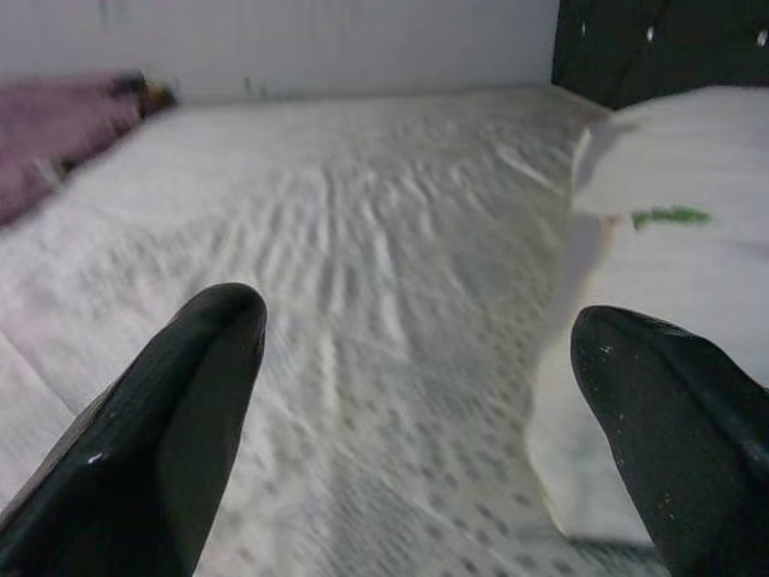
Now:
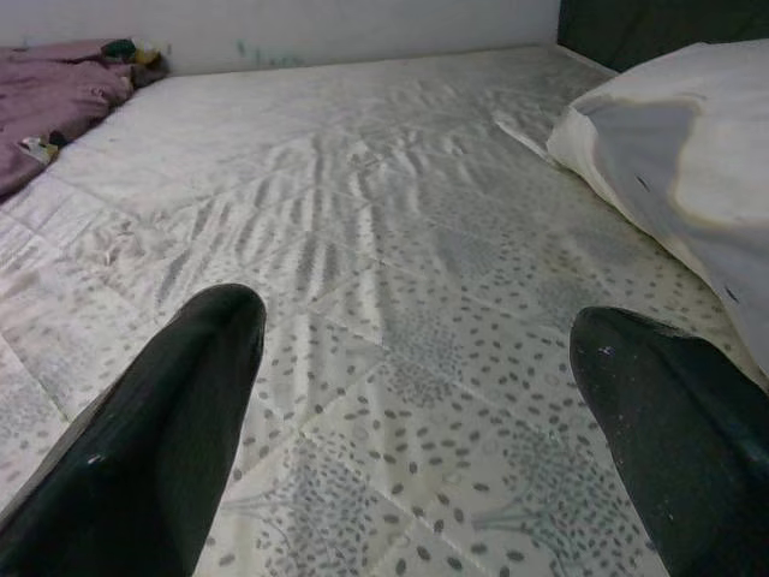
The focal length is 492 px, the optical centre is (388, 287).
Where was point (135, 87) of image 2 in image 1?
[142, 115]
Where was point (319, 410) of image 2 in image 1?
[349, 424]
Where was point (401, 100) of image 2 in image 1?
[406, 133]
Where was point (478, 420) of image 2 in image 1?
[512, 433]
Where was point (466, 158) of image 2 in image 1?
[474, 186]
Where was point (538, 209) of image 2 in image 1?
[549, 235]
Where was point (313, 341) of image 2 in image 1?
[337, 357]
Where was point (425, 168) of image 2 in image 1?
[436, 196]
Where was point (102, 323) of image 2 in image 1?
[121, 339]
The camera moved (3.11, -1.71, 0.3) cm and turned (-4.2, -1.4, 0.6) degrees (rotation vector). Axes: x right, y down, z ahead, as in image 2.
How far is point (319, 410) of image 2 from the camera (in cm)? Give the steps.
Same point in image 1: (349, 424)
Lens distortion: small
Corrected for the turn = (349, 424) rotated by (4.2, 1.4, -0.6) degrees = (363, 386)
Disparity in x = 363 - 319 = 44 px
Pixels from centre = 363 - 388 = -25 px
Depth = (focal length · move right - pixels from centre · move ahead) / disparity = (492 · 3.11 - (-25) · 0.3) / 44 = (1530.12 - (-7.5)) / 44 = 1537.62 / 44 = 34.9 cm
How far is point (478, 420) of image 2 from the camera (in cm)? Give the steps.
Same point in image 1: (512, 433)
Lens distortion: small
Corrected for the turn = (512, 433) rotated by (4.2, 1.4, -0.6) degrees = (524, 394)
Disparity in x = 524 - 478 = 46 px
Pixels from centre = 524 - 388 = 136 px
Depth = (focal length · move right - pixels from centre · move ahead) / disparity = (492 · 3.11 - 136 · 0.3) / 46 = (1530.12 - 40.8) / 46 = 1489.32 / 46 = 32.4 cm
